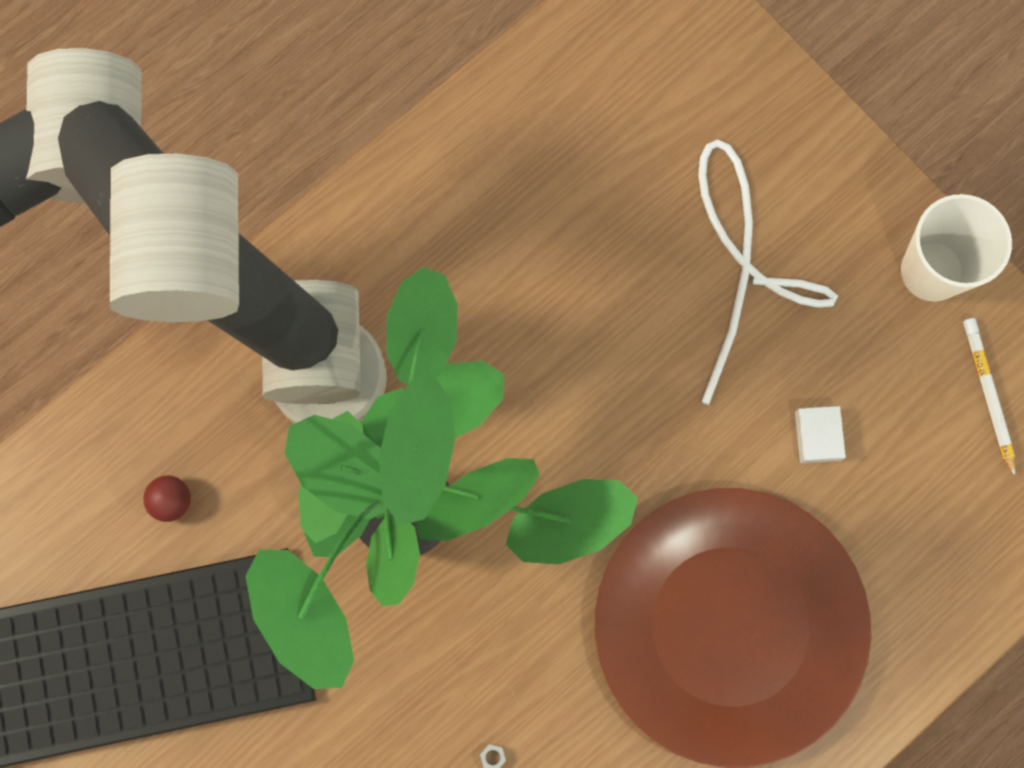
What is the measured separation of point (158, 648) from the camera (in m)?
1.28

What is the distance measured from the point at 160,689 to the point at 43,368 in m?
1.02

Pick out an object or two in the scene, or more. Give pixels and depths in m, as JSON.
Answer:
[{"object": "block", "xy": [820, 434], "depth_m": 1.317}, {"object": "nut", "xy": [492, 748], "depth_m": 1.271}]

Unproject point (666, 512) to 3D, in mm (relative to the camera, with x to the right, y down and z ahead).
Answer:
(132, 110, 1305)

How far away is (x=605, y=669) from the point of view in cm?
127.7

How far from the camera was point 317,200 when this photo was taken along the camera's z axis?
4.509 feet

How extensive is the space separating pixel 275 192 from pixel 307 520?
1.19 metres

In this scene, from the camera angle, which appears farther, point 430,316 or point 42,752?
point 42,752

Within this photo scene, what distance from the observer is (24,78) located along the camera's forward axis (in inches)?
89.01

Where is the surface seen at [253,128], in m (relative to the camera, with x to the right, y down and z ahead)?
(-0.381, -0.376, 2.249)

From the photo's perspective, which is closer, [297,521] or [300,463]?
[300,463]

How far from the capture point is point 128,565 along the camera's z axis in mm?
1308

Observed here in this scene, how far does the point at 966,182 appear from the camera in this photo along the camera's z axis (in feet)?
7.36

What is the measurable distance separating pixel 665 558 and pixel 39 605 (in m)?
0.53

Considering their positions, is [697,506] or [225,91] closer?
[697,506]

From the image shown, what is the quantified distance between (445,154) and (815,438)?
416 mm

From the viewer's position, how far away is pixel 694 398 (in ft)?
4.40

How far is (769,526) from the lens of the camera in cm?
130.8
